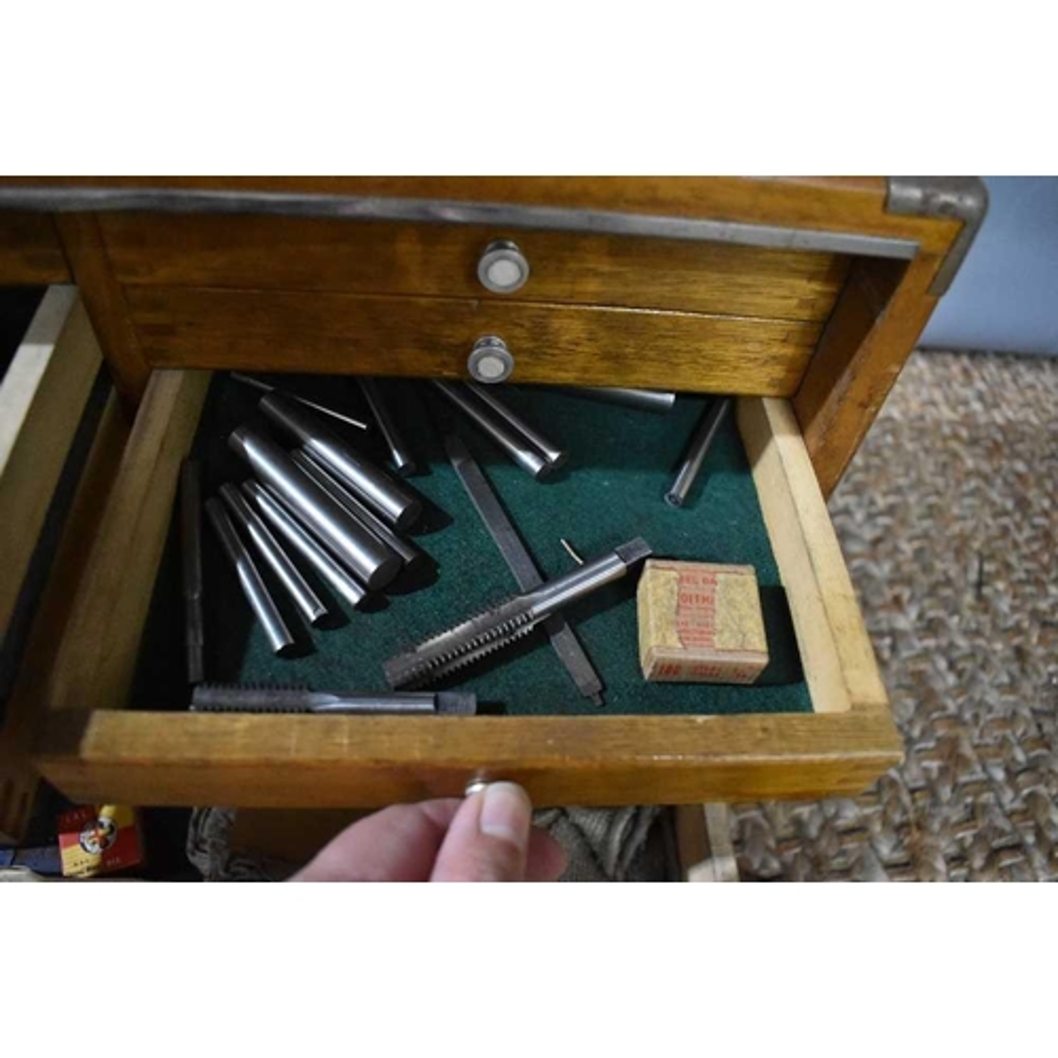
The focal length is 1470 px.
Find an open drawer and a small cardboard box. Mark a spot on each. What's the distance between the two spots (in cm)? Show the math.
Open drawer: pixel (483, 745), depth: about 42.1 cm
Small cardboard box: pixel (701, 623), depth: about 46.6 cm
Offset across the image: about 7.5 cm
Depth offset = 46.6 - 42.1 = 4.5 cm
Straight-line distance = sqrt(offset across the image^2 + depth offset^2) = sqrt(7.5^2 + 4.5^2) = 8.7 cm
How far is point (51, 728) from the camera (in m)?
0.41
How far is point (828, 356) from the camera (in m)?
0.49
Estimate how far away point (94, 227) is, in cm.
45.5
